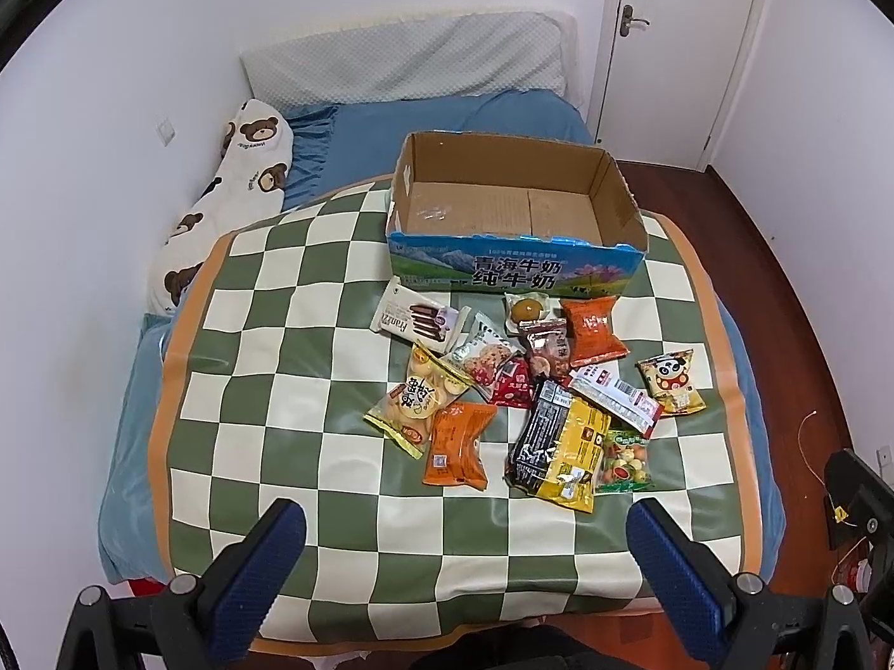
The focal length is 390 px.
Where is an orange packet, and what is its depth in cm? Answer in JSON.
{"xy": [459, 444], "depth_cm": 42.6}
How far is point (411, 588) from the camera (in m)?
0.379
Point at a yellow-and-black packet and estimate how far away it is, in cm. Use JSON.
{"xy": [564, 450], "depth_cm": 42.3}
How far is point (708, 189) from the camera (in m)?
1.758
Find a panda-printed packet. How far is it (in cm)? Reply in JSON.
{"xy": [675, 377], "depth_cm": 44.8}
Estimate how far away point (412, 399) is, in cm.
43.8
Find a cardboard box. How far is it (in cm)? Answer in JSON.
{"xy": [512, 266], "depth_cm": 43.0}
